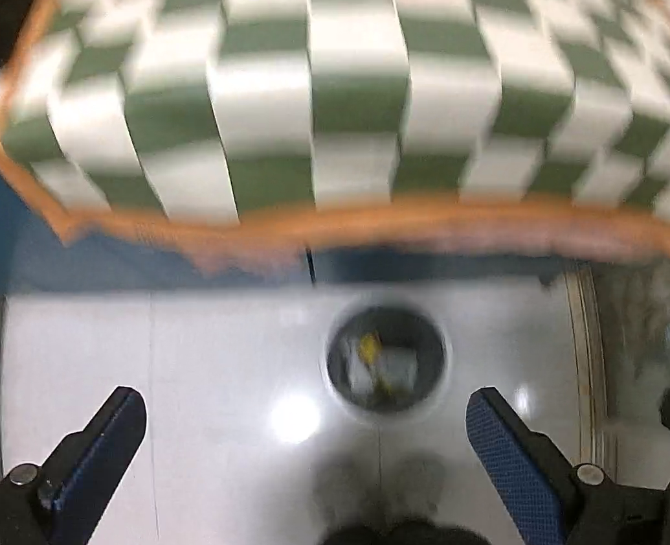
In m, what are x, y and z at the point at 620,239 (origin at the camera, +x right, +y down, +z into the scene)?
(0.397, -0.046, 0.447)

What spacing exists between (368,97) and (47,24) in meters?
0.362

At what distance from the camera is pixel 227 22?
271 mm

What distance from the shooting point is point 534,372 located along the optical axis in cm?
95.2

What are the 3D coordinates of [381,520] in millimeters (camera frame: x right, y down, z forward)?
(125, 603, 834)

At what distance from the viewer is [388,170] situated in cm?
35.3

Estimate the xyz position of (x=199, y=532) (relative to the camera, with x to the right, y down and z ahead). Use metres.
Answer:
(-0.330, 0.656, 0.805)

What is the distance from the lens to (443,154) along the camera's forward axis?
33.7 centimetres

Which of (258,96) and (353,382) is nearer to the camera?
(258,96)

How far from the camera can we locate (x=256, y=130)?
0.295 meters

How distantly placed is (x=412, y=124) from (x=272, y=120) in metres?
0.112

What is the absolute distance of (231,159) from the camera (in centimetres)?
31.6

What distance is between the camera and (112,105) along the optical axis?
0.839ft

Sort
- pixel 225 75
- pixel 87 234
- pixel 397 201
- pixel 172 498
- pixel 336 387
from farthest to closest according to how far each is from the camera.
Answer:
pixel 172 498, pixel 336 387, pixel 87 234, pixel 397 201, pixel 225 75

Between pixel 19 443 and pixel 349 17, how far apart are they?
1.314 meters

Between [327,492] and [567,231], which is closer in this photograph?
[567,231]

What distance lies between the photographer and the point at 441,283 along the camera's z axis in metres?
0.913

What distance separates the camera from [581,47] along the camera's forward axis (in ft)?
0.922

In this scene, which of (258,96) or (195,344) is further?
(195,344)

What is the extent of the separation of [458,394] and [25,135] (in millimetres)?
990

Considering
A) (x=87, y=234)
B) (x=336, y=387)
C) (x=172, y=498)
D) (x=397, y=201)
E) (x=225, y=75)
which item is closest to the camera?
(x=225, y=75)

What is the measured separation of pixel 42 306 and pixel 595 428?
5.422ft

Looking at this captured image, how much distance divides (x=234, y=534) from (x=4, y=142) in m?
0.951
